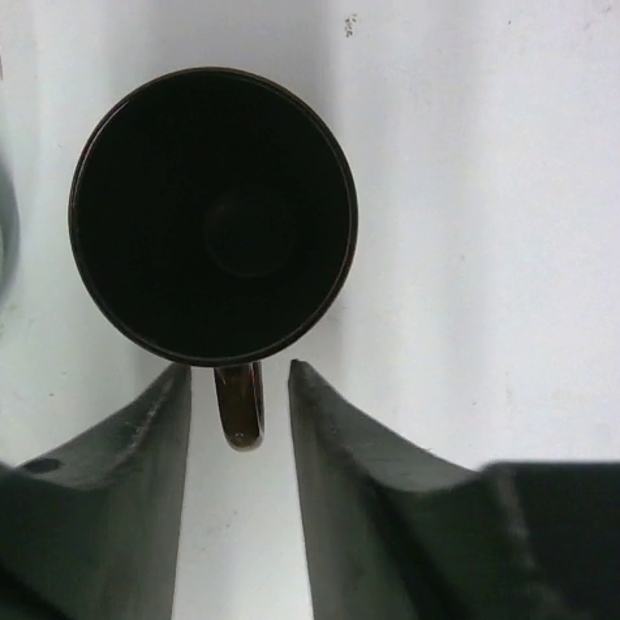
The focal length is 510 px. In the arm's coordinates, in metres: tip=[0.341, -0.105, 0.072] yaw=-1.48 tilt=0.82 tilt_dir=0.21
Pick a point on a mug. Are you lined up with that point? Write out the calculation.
Mug: pixel (214, 207)
Spot straight below the gripper: (240, 373)
Gap right in the picture: about -0.015 m
Gap up in the picture: about 0.054 m
Picture right, in the arm's axes = (cos(yaw), sin(yaw)) = (cos(-1.48), sin(-1.48)) = (0.091, -0.996)
Picture up, in the arm's axes = (-sin(yaw), cos(yaw)) = (0.996, 0.091)
Move = gap right * picture right + gap up * picture up = -0.015 * (0.091, -0.996) + 0.054 * (0.996, 0.091) = (0.052, 0.020) m
Target = tip + move = (0.341, -0.105) + (0.052, 0.020) = (0.393, -0.085) m
Length of the move = sqrt(0.052^2 + 0.020^2) = 0.056 m
Lined up (within 0.02 m)? 0.056 >= 0.02, so no
